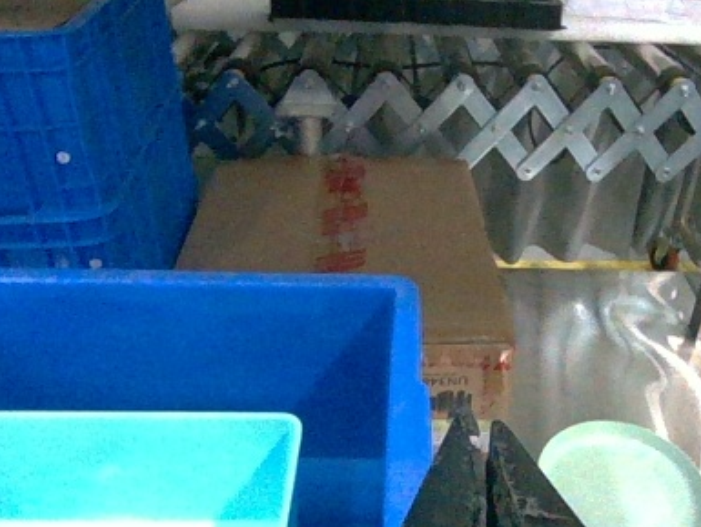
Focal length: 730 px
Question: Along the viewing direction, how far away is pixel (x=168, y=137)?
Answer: About 0.873 m

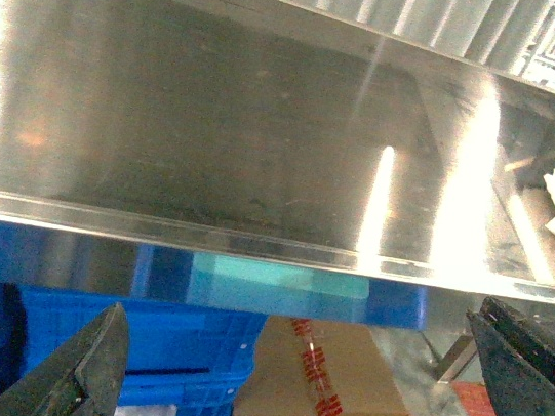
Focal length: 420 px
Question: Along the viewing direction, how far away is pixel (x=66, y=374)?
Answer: About 0.071 m

